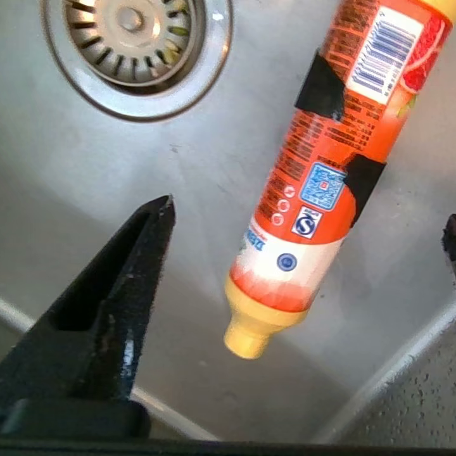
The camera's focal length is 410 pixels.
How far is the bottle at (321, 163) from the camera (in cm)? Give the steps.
Real size ≈ 5.1 cm
Edge pixels: (283, 144), (373, 189)
Size in the image = √((373 - 283)² + (189 - 144)²) = 101 px
Distance from the camera = focal length × real size / size in the image = 410 × 5.1 / 101 = 20.7 cm
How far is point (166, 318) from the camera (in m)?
0.294
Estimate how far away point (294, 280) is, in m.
0.218
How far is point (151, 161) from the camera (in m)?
0.263
